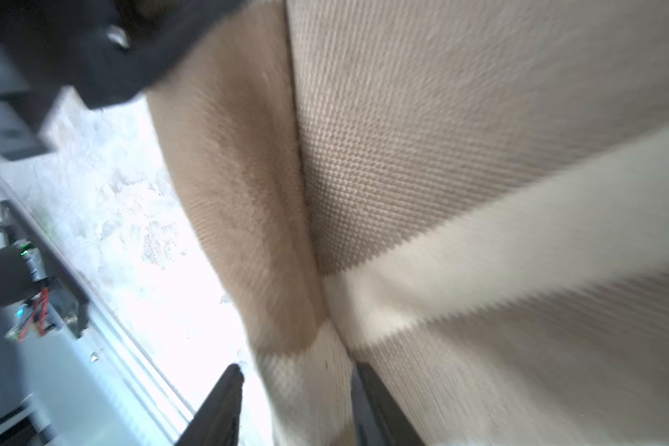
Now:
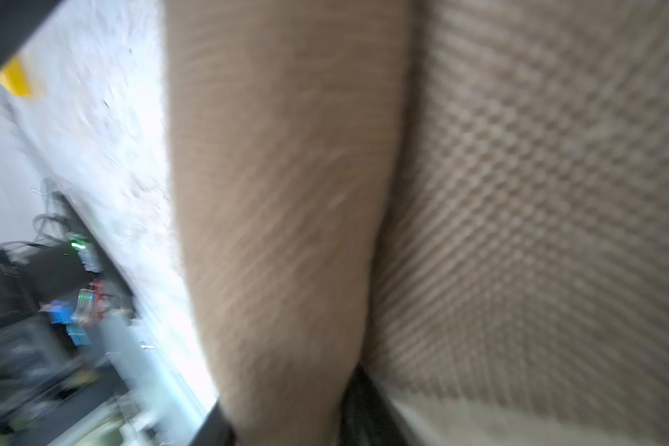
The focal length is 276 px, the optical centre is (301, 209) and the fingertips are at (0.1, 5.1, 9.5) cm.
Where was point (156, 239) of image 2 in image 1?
[133, 231]
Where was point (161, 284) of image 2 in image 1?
[128, 279]
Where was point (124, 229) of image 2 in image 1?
[93, 229]
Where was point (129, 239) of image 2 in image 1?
[97, 238]
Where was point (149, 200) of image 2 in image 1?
[132, 193]
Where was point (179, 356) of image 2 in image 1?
[134, 362]
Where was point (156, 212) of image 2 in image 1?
[137, 204]
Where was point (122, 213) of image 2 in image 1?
[94, 211]
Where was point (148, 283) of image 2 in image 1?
[111, 283]
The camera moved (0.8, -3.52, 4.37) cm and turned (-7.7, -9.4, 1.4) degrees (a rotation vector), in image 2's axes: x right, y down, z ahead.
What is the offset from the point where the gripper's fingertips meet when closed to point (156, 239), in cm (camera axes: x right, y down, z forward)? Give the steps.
Match in image 1: (133, 231)
Lens distortion: small
With the camera's turn undone = (133, 231) rotated by (7.7, 9.4, -1.4) degrees = (190, 197)
Disparity in y = 197 - 239 = -42 px
Pixels from centre = 197 - 209 = -12 px
Depth = (focal length * move down - pixels from centre * move ahead) / disparity = (276 * (-3.52) - (-12) * 4.37) / (-42) = (-971.52 - (-52.44)) / (-42) = -919.08 / (-42) = 21.9 cm
Right of the camera ≈ -11.4 cm
Down from the camera ≈ 2.2 cm
Offset = (right, down, depth) - fingertips = (-11.4, 2.2, 21.9) - (0.1, 5.1, 9.5) = (-11.5, -2.9, 12.4) cm
Would the fingertips close on that exact spot? no
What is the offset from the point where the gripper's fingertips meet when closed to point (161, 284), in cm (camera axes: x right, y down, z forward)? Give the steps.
Match in image 1: (128, 279)
Lens distortion: small
With the camera's turn undone = (128, 279) rotated by (7.7, 9.4, -1.4) degrees = (190, 240)
Disparity in y = 240 - 284 = -44 px
Pixels from centre = 240 - 209 = 31 px
Depth = (focal length * move down - pixels from centre * move ahead) / disparity = (276 * (-3.52) - 31 * 4.37) / (-44) = (-971.52 - 135.47) / (-44) = -1106.99 / (-44) = 25.2 cm
Right of the camera ≈ -12.7 cm
Down from the camera ≈ 6.4 cm
Offset = (right, down, depth) - fingertips = (-12.7, 6.4, 25.2) - (0.1, 5.1, 9.5) = (-12.8, 1.3, 15.7) cm
Would the fingertips close on that exact spot? no
